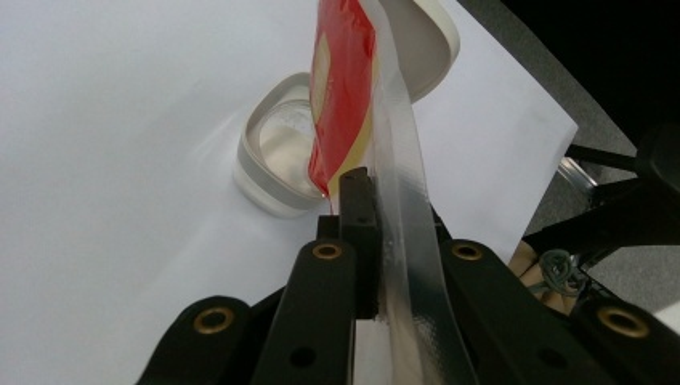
- Say which is more distant from the camera: the surface at x=100, y=299 or the surface at x=230, y=353.
= surface at x=100, y=299
- distance camera the surface at x=356, y=178
In metres, please. Just the number.
= 0.11
- The surface at x=254, y=215 is less than 0.55 m from camera, true? Yes or no?
= yes
- What is the depth value of the surface at x=143, y=170 in metres? Just the number.
= 0.27
- How much distance separates the camera from the surface at x=642, y=344 in metres? Just the number.
= 0.06
- From where this photo was taken, how far away is the surface at x=53, y=87 in metres? Just the number.
= 0.26
- how far is the surface at x=100, y=299 from the surface at x=53, y=87 in real life
In metres, please. Just the number.
= 0.16
